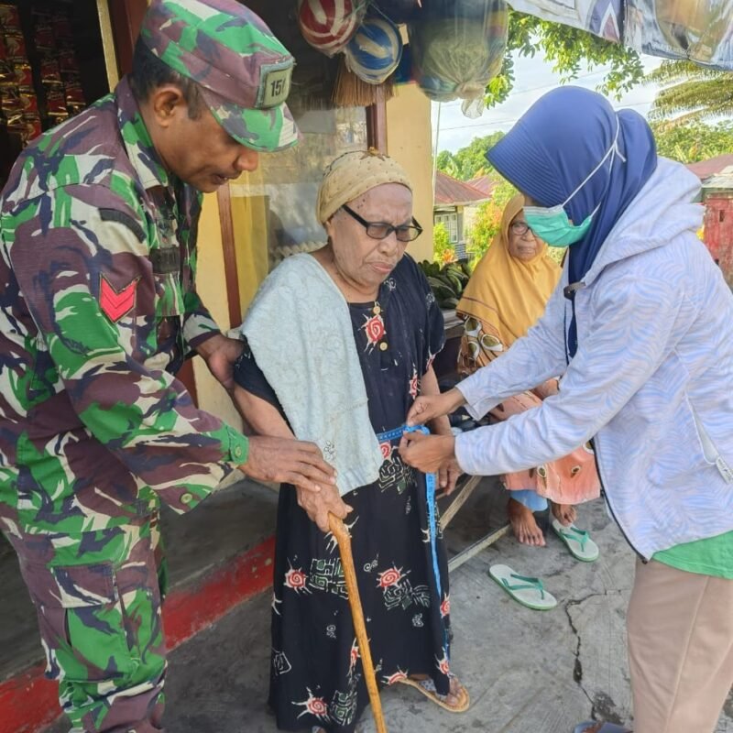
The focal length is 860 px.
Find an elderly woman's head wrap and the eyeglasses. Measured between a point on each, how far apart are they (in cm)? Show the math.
Elderly woman's head wrap: pixel (355, 180), depth ≈ 169.3 cm
Eyeglasses: pixel (387, 227), depth ≈ 170.6 cm
Offset across the image ≈ 11.1 cm
Depth offset = 170.6 - 169.3 = 1.3 cm
Distance = √(offset across the image² + depth offset²) = √(11.1² + 1.3²) = 11.2 cm
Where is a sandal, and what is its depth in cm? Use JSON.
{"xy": [439, 697], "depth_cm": 204.5}
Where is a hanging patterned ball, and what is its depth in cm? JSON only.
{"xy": [374, 50], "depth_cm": 252.7}
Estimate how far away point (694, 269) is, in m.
1.499
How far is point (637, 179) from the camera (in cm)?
154.8
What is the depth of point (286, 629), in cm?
186.3
